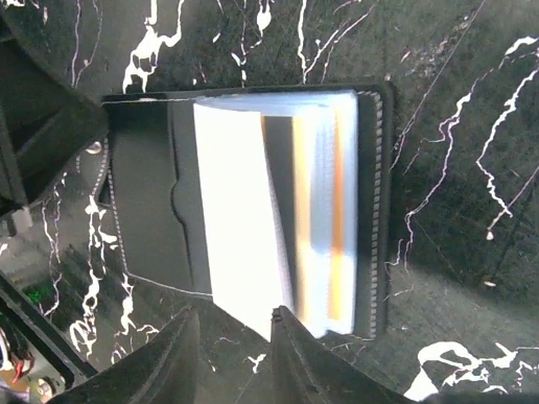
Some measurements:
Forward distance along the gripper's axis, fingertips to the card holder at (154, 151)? 4.3 inches
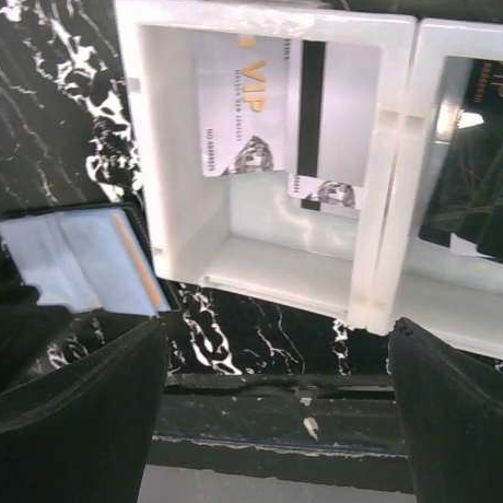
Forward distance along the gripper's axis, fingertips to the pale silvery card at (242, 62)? 6.1 inches
